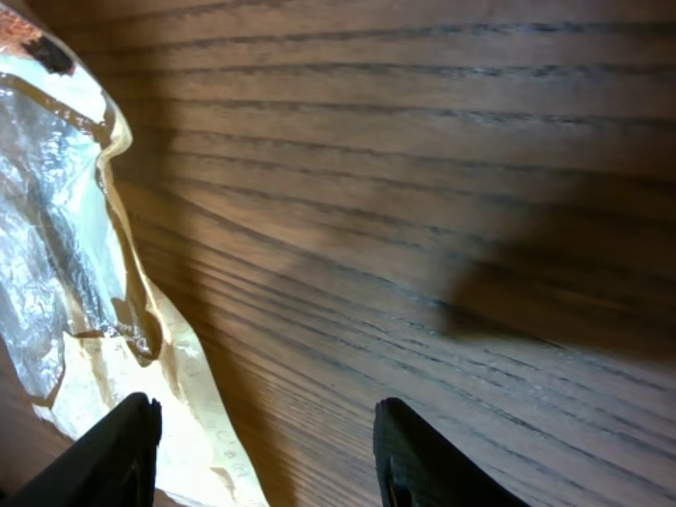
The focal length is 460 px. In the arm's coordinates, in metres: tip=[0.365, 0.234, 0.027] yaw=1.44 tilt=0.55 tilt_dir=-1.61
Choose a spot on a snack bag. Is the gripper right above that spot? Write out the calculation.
Snack bag: pixel (3, 124)
Where the gripper would land: (343, 333)
Gap right in the image ≈ -0.094 m
Gap up in the image ≈ 0.048 m
Image right, in the arm's axes = (cos(yaw), sin(yaw)) = (cos(1.44), sin(1.44)) = (0.130, 0.991)
Image up, in the arm's axes = (-sin(yaw), cos(yaw)) = (-0.991, 0.130)
Move = gap right × image right + gap up × image up = -0.094 × (0.130, 0.991) + 0.048 × (-0.991, 0.130) = (-0.060, -0.087) m
Target = tip + move = (0.365, 0.234) + (-0.060, -0.087) = (0.305, 0.147) m
Length of the move = √((-0.060)² + (-0.087)²) = 0.106 m
Lined up (within 0.02 m)? 0.106 ≥ 0.02, so no
